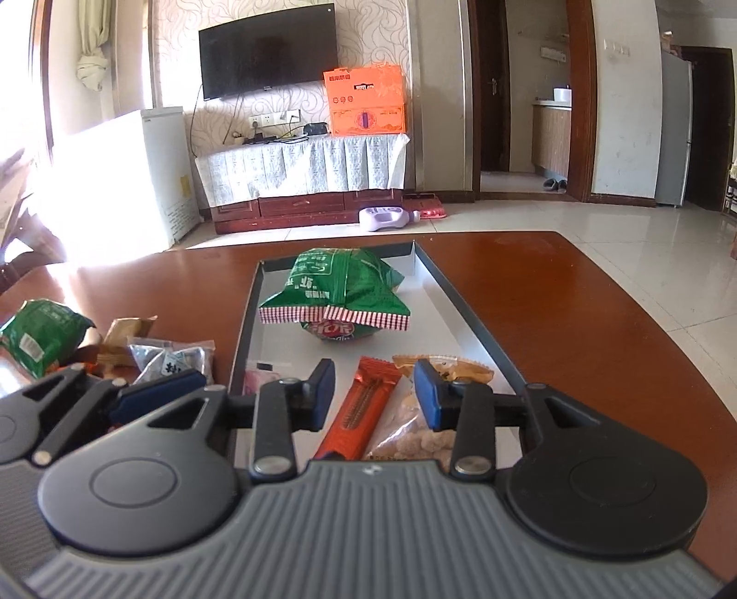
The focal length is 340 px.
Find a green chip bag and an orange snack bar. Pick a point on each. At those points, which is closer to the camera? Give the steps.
Green chip bag: at (341, 295), depth ≈ 24.6 cm
Orange snack bar: at (364, 410), depth ≈ 20.9 cm
Comparison: 20.9 < 24.6
Closer to the camera: orange snack bar
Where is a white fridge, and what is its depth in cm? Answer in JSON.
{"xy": [120, 180], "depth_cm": 170.9}
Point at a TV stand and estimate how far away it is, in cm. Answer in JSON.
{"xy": [304, 180], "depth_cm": 194.8}
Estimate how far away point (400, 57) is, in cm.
196.5
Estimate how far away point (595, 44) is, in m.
1.819
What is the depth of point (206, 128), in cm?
219.7
